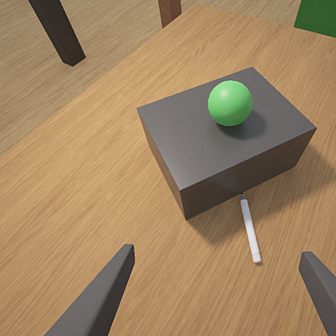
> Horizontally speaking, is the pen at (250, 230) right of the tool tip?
yep
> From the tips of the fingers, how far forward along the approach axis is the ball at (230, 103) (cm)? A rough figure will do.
~17 cm
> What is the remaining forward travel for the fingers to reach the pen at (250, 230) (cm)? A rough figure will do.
~17 cm
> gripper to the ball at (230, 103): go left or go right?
right
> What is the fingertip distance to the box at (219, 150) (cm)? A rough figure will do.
~17 cm
